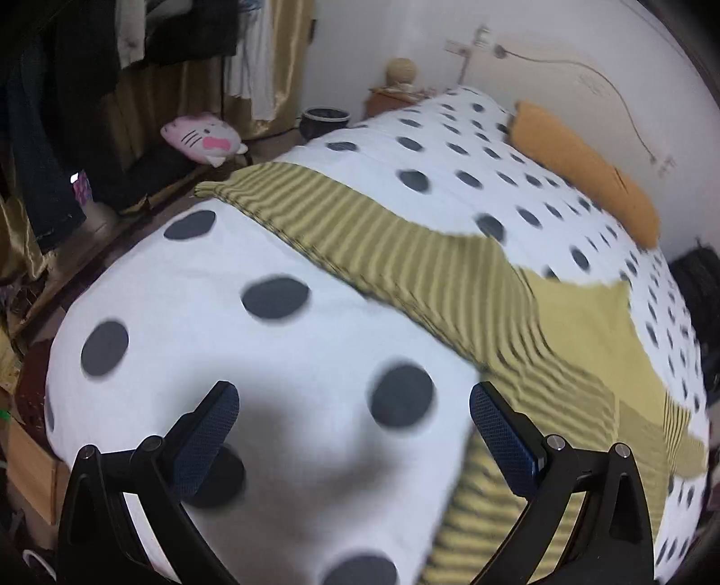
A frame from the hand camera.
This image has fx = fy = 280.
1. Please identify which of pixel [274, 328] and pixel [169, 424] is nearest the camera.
Pixel [169, 424]
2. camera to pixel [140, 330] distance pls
21.2 cm
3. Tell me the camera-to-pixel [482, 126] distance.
88.5 cm
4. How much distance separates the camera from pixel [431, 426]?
23.4 cm
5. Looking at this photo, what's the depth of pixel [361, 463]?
20.2 cm
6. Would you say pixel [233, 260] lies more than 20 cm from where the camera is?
Yes
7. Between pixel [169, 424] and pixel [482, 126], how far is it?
128.0 cm
